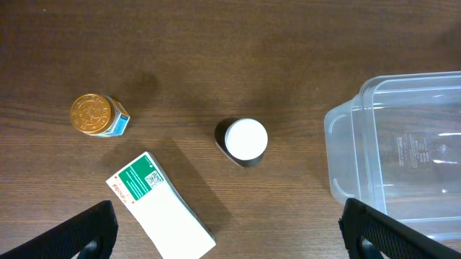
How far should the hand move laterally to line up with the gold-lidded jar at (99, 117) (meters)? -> 0.125 m left
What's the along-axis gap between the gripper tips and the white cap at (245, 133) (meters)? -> 0.076 m
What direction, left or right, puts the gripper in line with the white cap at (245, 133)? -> Right
